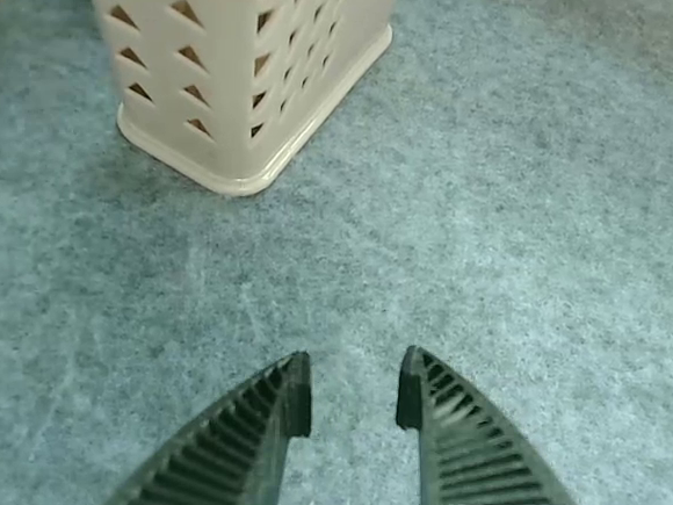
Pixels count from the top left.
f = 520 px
* **the surface at (94,37) camera depth:** 0.244 meters
* **range to the surface at (49,206):** 0.200 meters
* **distance camera to the surface at (153,13):** 0.159 meters
* **viewer distance to the surface at (135,12):** 0.163 meters
* **the surface at (378,156) observed depth:** 0.238 meters
* **measured depth of the surface at (106,98):** 0.228 meters
* **depth to the surface at (273,197):** 0.217 meters
* **spatial distance the surface at (49,206) to the surface at (135,12):** 0.081 meters
